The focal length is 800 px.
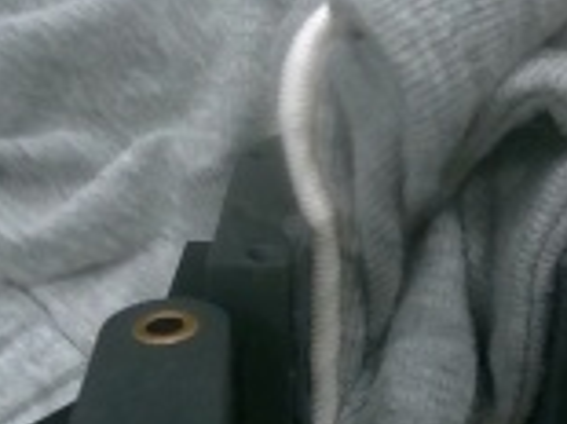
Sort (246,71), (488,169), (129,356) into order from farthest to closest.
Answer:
1. (246,71)
2. (488,169)
3. (129,356)

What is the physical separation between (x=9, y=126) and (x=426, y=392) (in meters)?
0.069

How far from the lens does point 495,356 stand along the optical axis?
0.283 ft

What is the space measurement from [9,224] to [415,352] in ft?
0.178

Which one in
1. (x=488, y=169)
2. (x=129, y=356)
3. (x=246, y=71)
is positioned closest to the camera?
(x=129, y=356)

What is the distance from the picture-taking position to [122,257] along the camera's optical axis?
0.107 meters

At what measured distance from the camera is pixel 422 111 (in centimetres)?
7.7

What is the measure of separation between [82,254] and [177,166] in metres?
0.017

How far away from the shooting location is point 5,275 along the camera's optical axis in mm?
104

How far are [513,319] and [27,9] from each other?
0.089 meters

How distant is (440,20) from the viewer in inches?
2.95

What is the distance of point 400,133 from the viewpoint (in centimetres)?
8.0

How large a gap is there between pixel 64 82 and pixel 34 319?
0.115ft

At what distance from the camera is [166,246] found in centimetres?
10.6

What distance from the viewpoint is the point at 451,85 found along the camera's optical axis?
0.077 m

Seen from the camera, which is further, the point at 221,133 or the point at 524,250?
the point at 221,133

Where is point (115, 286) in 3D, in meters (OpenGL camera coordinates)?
(-0.022, -0.009, -0.105)

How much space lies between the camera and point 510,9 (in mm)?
76

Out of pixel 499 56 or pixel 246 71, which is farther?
pixel 246 71

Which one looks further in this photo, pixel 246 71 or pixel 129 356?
pixel 246 71

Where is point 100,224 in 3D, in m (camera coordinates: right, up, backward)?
(-0.024, -0.001, -0.105)

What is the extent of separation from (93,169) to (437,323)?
5.2 centimetres

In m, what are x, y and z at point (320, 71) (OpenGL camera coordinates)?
(0.004, 0.015, -0.086)
